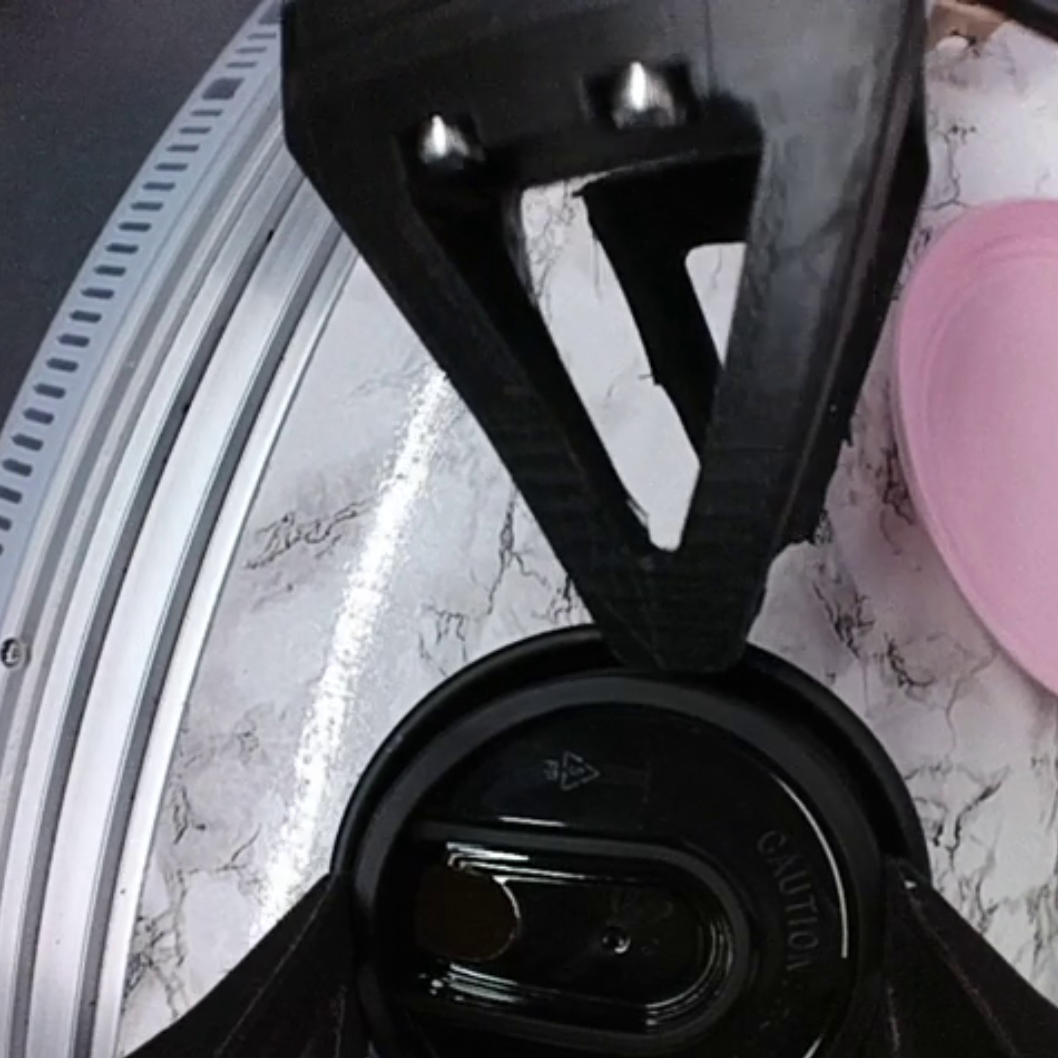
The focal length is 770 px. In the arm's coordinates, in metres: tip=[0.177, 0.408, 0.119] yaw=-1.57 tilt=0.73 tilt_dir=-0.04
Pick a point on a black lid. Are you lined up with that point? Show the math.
Black lid: at (620, 892)
Going straight down, the gripper lands at: (614, 918)
Error right in the picture ≈ 0.001 m
Error up in the picture ≈ 0.006 m
Picture right, in the arm's axes = (cos(yaw), sin(yaw)) = (cos(-1.57), sin(-1.57)) = (0.001, -1.000)
Picture up, in the arm's axes = (-sin(yaw), cos(yaw)) = (1.000, 0.001)
Move = error right × picture right + error up × picture up = 0.001 × (0.001, -1.000) + 0.006 × (1.000, 0.001) = (0.006, -0.001) m
New position = tip + move = (0.177, 0.408) + (0.006, -0.001) = (0.183, 0.407) m
Distance to move = √(0.006² + (-0.001)²) = 0.006 m
Lined up (within 0.02 m)? 0.006 < 0.02, so yes
